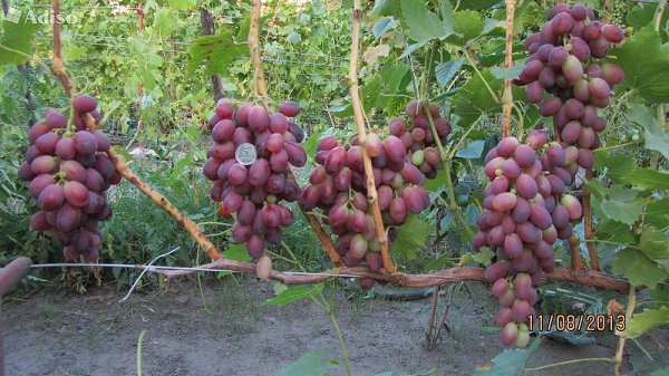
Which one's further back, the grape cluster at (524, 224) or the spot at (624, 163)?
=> spot at (624, 163)
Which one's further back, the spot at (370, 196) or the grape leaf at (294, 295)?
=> grape leaf at (294, 295)
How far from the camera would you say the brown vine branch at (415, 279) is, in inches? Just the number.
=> 48.2
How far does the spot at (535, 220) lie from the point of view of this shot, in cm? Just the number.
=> 112.5
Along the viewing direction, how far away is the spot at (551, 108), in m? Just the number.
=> 1.215
